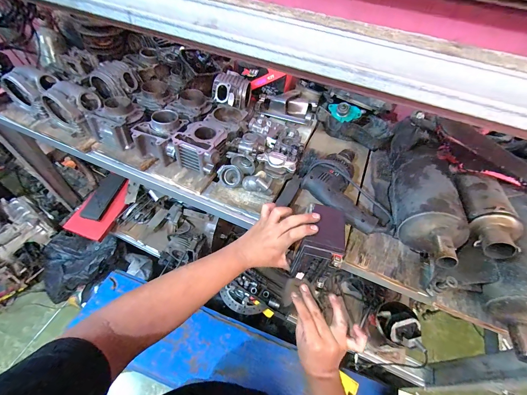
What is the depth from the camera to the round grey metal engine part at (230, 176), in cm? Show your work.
Edge pixels: (217, 176), (244, 176)
Real size across the line of sight ≈ 6.4 cm
Apparent size = 244 − 217 = 27 px
Focal length ≈ 250 px
Depth = focal length × real size / apparent size = 250 × 6.4 / 27 = 59.3 cm
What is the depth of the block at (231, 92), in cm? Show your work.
Edge pixels: (212, 90), (251, 90)
Real size across the line of sight ≈ 12.1 cm
Apparent size = 251 − 212 = 39 px
Depth = focal length × real size / apparent size = 250 × 12.1 / 39 = 77.6 cm
